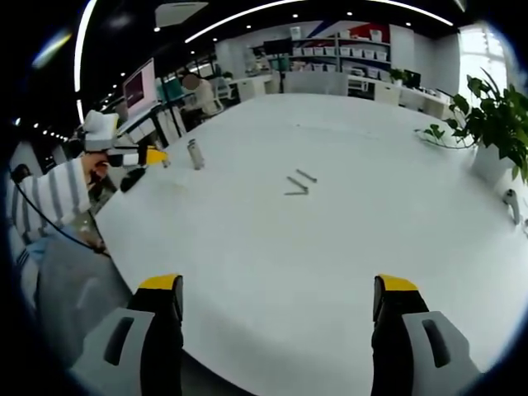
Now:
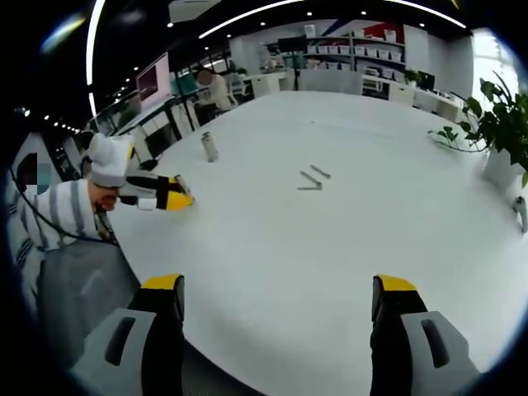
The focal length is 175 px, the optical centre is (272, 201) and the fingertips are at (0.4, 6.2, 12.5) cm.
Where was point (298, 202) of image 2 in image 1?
[286, 207]
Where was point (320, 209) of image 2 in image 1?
[309, 213]
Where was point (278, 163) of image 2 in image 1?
[264, 169]
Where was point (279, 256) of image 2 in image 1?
[269, 261]
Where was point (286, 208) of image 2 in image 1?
[274, 214]
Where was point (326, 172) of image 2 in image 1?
[312, 176]
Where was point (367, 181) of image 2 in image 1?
[355, 183]
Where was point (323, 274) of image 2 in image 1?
[315, 278]
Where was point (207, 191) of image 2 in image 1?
[195, 200]
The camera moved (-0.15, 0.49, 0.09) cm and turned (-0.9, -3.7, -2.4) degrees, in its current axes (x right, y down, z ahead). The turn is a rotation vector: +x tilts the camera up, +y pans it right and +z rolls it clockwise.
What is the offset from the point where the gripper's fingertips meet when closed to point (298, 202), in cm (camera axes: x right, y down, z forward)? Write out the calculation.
Same point in image 1: (286, 207)
Lens distortion: small
With the camera's turn undone = (286, 207) rotated by (0.9, 3.7, 2.4) degrees = (297, 205)
Disparity in y = 205 - 202 = 3 px, too small to triangulate
Estimated depth ≈ 26.5 cm
Right of the camera ≈ 3.9 cm
Down from the camera ≈ 0.3 cm
From the fingertips = (right, down, depth) - fingertips = (3.9, 0.3, 26.5) - (0.4, 6.2, 12.5) = (3.5, -5.9, 14.0) cm
Would closing now pinch that exact spot? no
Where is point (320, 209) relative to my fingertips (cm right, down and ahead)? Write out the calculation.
Same point in image 1: (309, 213)
Lens distortion: small
With the camera's turn undone = (309, 213) rotated by (0.9, 3.7, 2.4) degrees = (320, 212)
Disparity in y = 212 - 209 = 3 px, too small to triangulate
Estimated depth ≈ 24.9 cm
Right of the camera ≈ 7.0 cm
Down from the camera ≈ 1.2 cm
From the fingertips = (right, down, depth) - fingertips = (7.0, 1.2, 24.9) - (0.4, 6.2, 12.5) = (6.6, -5.0, 12.4) cm
Would closing now pinch that exact spot? no
